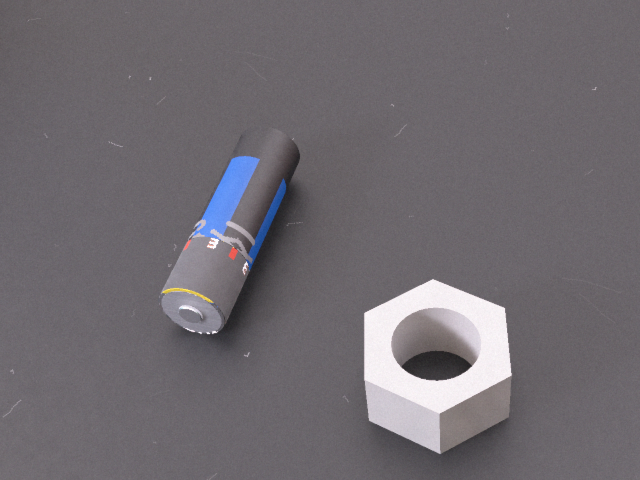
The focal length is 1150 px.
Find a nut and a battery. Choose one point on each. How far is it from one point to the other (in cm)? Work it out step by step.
Nut: pixel (445, 330), depth ≈ 32.4 cm
Battery: pixel (230, 231), depth ≈ 34.3 cm
Gap across the image ≈ 6.8 cm
Depth gap = 34.3 - 32.4 = 1.9 cm
Total distance = √(gap across the image² + depth gap²) = √(6.8² + 1.9²) = 7.1 cm
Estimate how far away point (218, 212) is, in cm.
34.8
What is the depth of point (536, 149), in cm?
38.2
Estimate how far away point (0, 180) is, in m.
0.396
